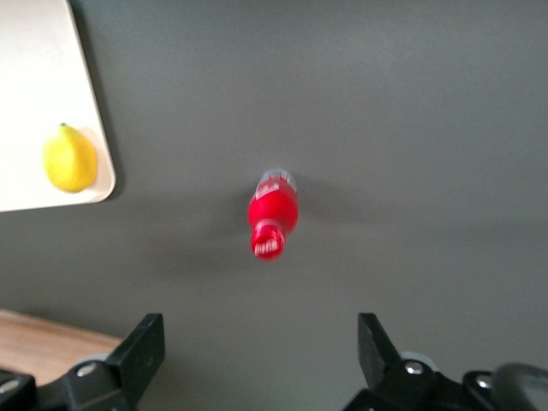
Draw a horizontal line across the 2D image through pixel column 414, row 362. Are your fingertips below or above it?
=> The fingertips appear above pixel column 414, row 362 in the 2D image.
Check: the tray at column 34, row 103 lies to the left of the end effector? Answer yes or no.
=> Yes
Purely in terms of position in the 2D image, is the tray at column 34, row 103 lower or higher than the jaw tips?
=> The tray at column 34, row 103 is higher in the 2D image.
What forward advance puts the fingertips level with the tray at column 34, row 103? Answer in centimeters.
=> 26.9 centimeters or so.
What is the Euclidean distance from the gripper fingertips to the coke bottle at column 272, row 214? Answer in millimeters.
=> 144 millimeters away.
